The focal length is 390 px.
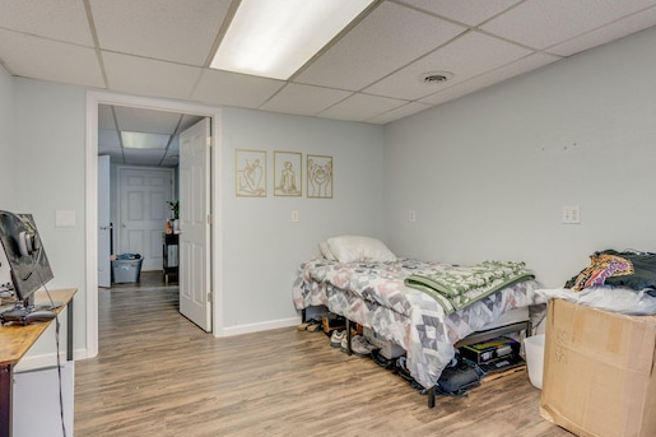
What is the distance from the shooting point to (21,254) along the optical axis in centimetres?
188

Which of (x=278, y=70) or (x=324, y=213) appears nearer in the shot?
(x=278, y=70)

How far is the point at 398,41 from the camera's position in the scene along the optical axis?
2222mm

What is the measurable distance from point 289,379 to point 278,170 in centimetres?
196

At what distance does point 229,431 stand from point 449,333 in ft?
4.26

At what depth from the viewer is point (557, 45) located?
2.27 metres

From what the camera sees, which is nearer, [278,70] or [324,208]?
[278,70]

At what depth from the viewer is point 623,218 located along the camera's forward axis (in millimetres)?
2216

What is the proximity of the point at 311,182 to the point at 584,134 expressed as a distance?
239cm

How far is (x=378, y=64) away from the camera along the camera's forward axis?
8.39ft

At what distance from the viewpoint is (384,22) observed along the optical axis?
2.02 meters

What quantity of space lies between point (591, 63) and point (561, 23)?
1.79ft

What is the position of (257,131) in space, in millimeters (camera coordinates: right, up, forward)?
(-659, 821, 3740)

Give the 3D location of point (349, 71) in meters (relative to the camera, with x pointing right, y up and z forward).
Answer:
(0.15, 1.01, 2.70)

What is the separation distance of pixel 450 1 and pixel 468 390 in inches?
86.9

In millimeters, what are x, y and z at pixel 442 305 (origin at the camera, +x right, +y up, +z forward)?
(661, -497, 2243)

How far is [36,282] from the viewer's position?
197 centimetres

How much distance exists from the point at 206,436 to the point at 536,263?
2.33 meters

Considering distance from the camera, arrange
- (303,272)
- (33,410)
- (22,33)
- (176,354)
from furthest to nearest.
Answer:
(303,272) → (176,354) → (22,33) → (33,410)

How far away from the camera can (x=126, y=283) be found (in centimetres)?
644

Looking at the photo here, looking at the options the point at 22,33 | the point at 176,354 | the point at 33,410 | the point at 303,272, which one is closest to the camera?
the point at 33,410

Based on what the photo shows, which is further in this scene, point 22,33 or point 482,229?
point 482,229

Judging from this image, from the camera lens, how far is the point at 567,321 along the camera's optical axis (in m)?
2.00
